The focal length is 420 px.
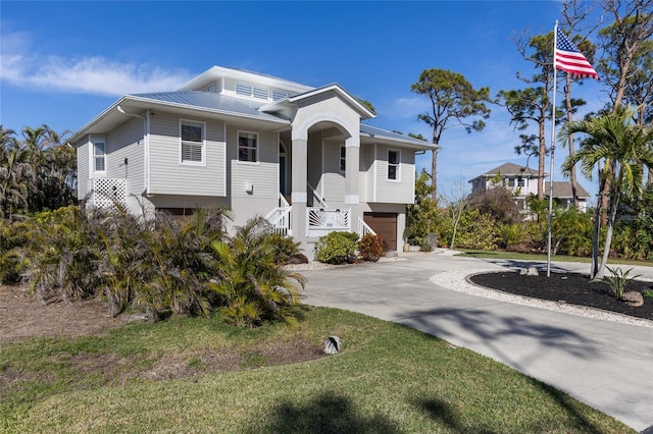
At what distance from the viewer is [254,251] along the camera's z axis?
20.6 ft

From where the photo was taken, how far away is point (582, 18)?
2148cm

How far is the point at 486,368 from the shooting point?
464cm

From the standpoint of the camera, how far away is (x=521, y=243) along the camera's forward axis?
75.9 ft

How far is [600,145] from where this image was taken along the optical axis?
9.61 m

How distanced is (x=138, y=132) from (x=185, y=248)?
914 cm

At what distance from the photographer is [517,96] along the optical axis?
101 feet

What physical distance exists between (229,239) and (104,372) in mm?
2840

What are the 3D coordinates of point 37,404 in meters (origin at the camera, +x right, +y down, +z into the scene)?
(-2.52, 1.64, 3.63)

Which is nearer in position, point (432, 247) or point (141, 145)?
point (141, 145)

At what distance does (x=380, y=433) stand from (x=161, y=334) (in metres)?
3.83

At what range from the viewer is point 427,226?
2277 cm

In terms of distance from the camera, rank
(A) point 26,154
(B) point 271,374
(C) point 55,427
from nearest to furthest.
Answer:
(C) point 55,427 → (B) point 271,374 → (A) point 26,154

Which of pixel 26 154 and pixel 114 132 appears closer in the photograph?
pixel 114 132

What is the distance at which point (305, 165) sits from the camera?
1566cm

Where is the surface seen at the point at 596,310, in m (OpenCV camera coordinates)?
(4.97, 1.72, 7.66)

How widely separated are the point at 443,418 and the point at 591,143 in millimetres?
8907

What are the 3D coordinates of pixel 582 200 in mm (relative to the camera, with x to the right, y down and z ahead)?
(30416, -2003, 49531)

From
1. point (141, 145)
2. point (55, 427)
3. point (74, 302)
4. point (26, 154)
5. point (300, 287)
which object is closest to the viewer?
point (55, 427)

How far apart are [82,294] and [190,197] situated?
7.15 metres

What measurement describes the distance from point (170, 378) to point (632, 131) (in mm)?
10137

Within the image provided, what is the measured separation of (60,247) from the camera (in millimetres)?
7637

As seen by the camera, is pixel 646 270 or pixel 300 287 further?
pixel 646 270
